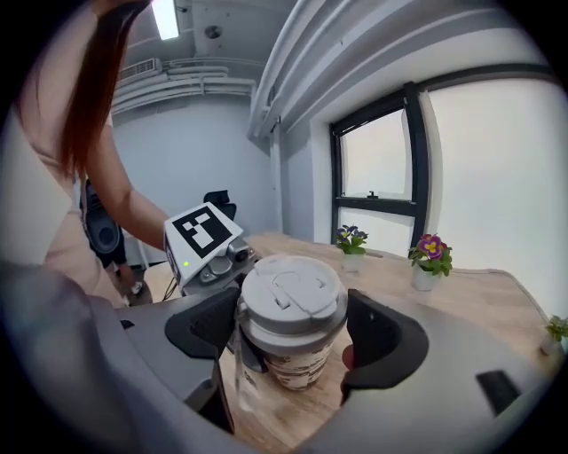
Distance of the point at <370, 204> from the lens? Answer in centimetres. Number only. 108.8
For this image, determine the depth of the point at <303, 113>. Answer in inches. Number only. 50.3
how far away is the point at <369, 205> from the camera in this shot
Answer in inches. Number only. 43.2
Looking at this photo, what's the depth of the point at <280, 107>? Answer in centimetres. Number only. 117.5
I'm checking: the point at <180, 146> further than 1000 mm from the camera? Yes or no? yes
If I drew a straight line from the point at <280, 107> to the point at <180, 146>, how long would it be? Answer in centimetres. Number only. 158.5
